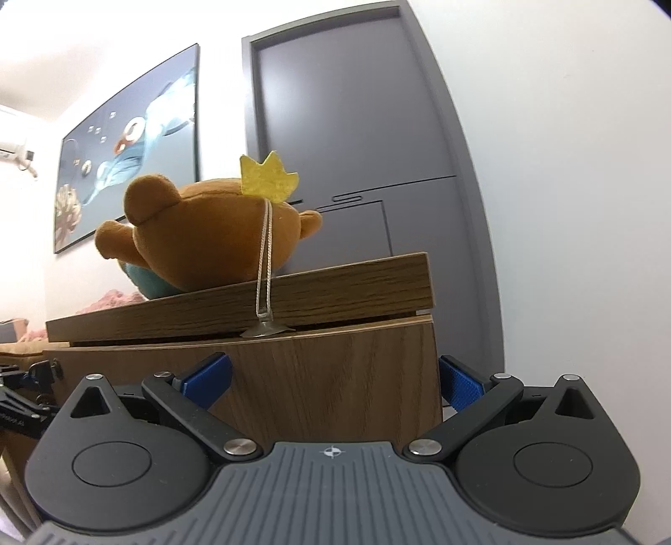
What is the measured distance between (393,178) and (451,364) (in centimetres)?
123.6

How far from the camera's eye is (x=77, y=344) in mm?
223

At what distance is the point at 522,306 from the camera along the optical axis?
1.056 m

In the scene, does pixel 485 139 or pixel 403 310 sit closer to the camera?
pixel 403 310

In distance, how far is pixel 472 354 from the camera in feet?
3.933

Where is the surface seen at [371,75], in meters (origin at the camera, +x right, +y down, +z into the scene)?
(0.191, -0.972, 1.254)

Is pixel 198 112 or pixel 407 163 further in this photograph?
pixel 198 112

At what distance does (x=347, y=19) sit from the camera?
4.078 feet

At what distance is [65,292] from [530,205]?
2.754m

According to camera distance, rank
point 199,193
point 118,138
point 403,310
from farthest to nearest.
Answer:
point 118,138 → point 199,193 → point 403,310

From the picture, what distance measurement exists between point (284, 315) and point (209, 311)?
47 millimetres

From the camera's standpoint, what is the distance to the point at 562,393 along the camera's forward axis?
0.069 m

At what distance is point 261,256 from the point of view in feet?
0.545

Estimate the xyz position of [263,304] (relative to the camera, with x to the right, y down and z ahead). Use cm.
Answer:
(-3.4, 1.2, 15.3)

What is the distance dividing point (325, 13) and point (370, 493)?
6.182ft

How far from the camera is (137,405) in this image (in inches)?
3.05

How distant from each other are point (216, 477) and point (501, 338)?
4.196 feet

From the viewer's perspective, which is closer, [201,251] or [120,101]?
[201,251]

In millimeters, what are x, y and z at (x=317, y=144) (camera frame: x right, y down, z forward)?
(-61, -604, 1311)

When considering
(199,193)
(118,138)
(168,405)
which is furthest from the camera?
(118,138)

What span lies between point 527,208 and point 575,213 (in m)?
0.224

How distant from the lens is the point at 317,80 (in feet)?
4.289

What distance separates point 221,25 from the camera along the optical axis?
1.358m
